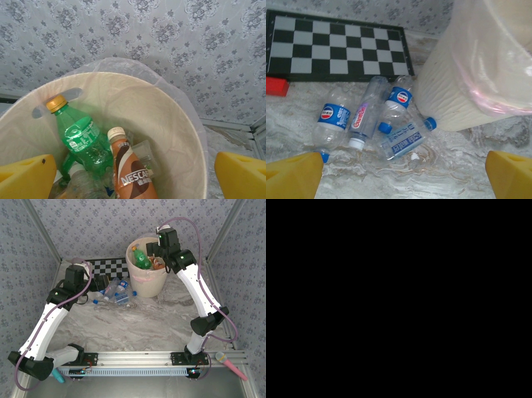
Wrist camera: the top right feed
Q: How far must the end effector move forward until its tips are level with the Pepsi bottle seen at (x=332, y=120)?
A: Approx. 8.0 inches.
Q: How far must the end effector move forward until its tips are level with the small red block seen at (x=276, y=86)?
A: Approx. 9.7 inches.
Q: How far must the end effector move forward until its tips are level with the Ganten bottle seen at (x=364, y=118)?
A: Approx. 9.0 inches.
Q: Tell me which way, left or right, the TCP should go for the Pepsi bottle seen at (x=332, y=120).
A: Left.
